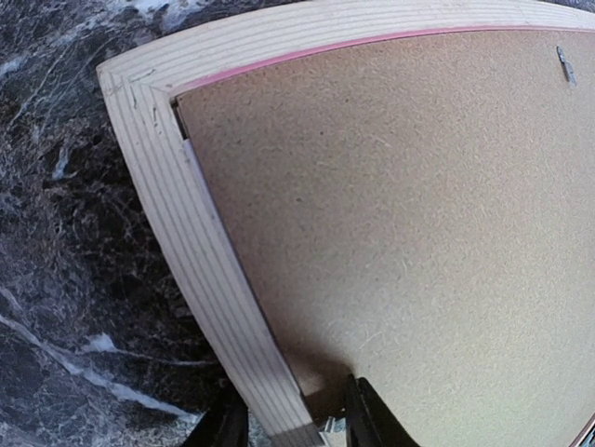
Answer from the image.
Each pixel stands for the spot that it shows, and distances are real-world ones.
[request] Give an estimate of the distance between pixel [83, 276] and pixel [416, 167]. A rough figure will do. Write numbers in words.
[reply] Eleven centimetres.
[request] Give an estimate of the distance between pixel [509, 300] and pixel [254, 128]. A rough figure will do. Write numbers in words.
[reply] Twelve centimetres.
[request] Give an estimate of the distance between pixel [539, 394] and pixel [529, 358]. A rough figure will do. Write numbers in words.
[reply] Five centimetres.
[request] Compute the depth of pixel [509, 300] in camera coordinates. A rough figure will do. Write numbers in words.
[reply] Eleven centimetres.
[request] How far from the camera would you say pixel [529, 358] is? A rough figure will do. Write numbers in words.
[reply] Twelve centimetres.
